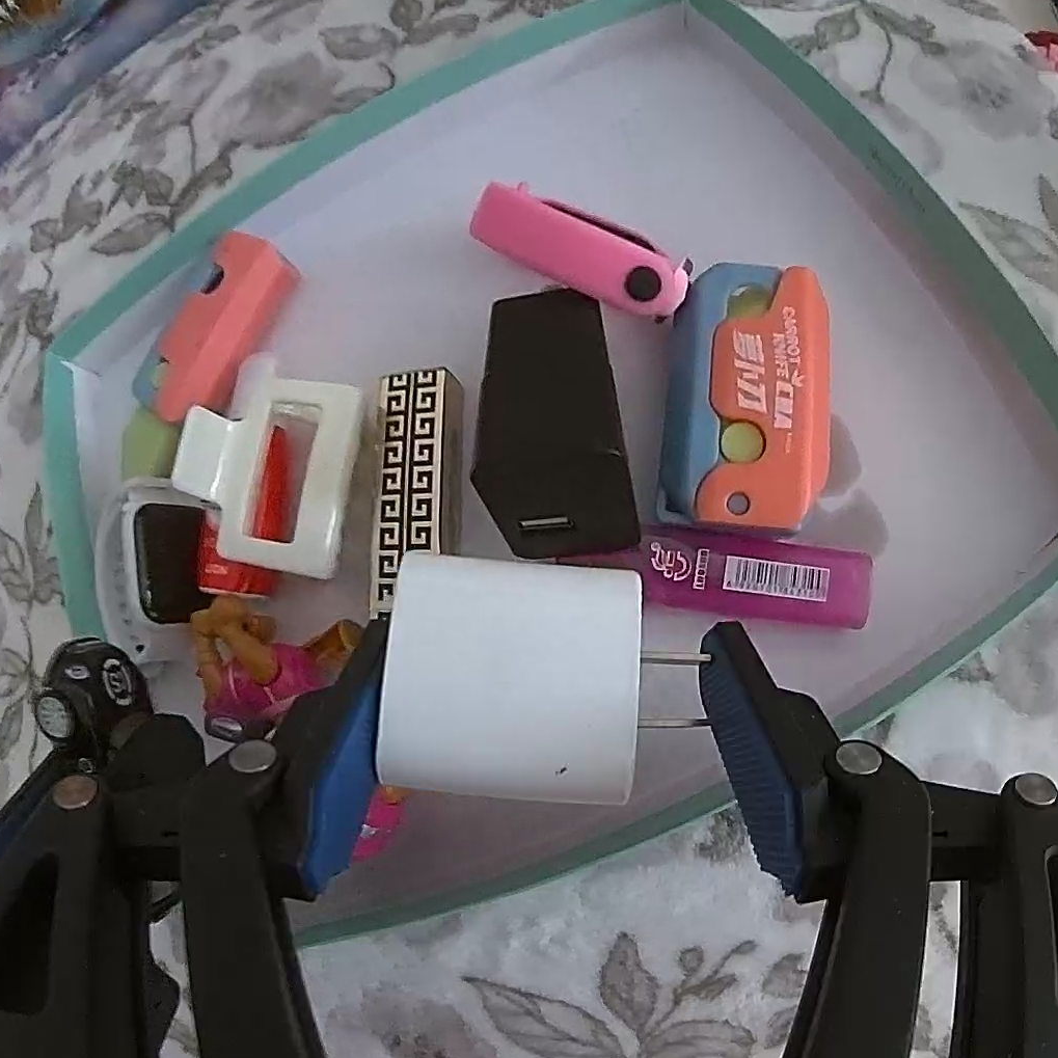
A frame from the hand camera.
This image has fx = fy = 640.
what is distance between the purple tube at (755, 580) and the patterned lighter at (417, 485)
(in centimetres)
approx. 8.7 centimeters

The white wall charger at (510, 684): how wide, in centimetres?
approx. 4.1 centimeters

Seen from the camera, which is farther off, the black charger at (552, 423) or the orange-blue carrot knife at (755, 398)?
the orange-blue carrot knife

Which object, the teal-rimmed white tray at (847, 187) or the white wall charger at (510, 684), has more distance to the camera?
the teal-rimmed white tray

